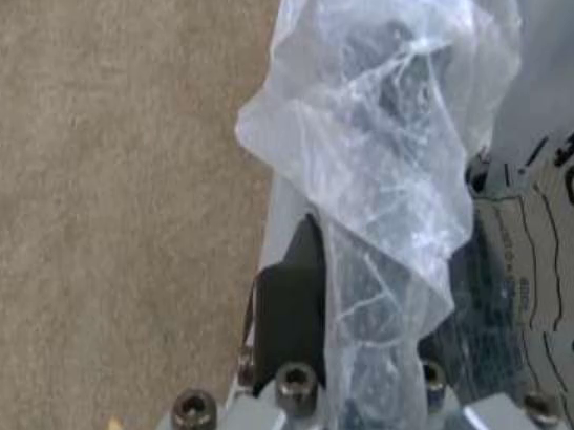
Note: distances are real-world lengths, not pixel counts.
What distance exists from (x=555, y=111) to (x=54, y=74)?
1.211ft

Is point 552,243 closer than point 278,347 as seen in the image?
No

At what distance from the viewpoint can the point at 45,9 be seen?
439 mm

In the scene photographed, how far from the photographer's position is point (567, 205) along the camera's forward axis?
26.1 cm

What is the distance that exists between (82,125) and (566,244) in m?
0.35

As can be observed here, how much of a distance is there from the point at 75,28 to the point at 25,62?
0.04 meters

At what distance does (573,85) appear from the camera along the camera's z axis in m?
0.22

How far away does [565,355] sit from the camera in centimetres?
26.4

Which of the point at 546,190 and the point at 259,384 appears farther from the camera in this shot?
the point at 546,190

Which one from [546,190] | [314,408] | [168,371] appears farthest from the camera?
[168,371]

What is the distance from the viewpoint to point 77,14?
1.448ft

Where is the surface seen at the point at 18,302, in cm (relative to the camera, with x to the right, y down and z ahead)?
(-19.9, 4.9, 37.3)

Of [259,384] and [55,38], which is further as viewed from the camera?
[55,38]

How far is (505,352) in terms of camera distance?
28.8 cm

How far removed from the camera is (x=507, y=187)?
0.28 metres

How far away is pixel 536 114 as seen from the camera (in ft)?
0.76

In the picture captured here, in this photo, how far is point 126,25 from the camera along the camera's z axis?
0.44 m

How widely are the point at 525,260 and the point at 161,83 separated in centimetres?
29.6

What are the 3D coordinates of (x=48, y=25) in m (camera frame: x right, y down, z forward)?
(-0.201, -0.119, 0.436)

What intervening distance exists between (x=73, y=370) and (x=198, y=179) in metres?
0.14

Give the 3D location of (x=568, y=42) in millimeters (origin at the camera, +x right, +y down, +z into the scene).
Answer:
(108, -50, 202)

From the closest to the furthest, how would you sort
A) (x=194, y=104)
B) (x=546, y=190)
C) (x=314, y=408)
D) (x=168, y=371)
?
(x=314, y=408)
(x=546, y=190)
(x=168, y=371)
(x=194, y=104)

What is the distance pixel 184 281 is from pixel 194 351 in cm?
4.1
